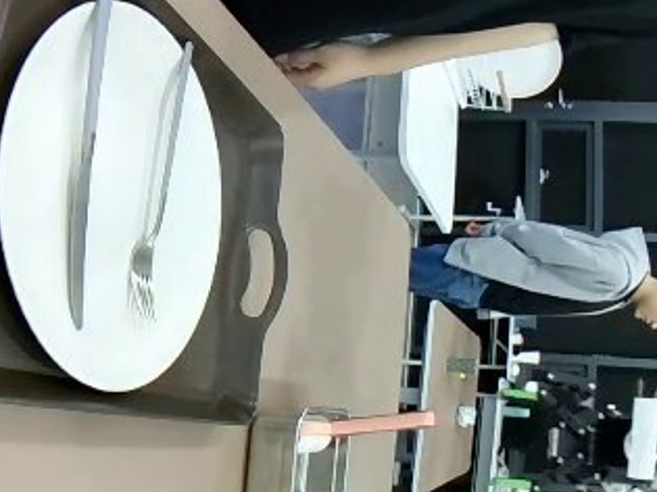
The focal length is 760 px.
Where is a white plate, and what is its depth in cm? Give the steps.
Position in the image: (122, 353)
Endpoints: (109, 21), (109, 390)
Span in the image = 390 - 21 = 369 px
Real span ≈ 24.0 cm
Distance = focal length * real span / span in the image = 760 * 24.0 / 369 = 49.4 cm
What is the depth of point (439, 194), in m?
1.817
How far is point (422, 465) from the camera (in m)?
2.236
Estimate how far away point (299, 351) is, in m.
0.858
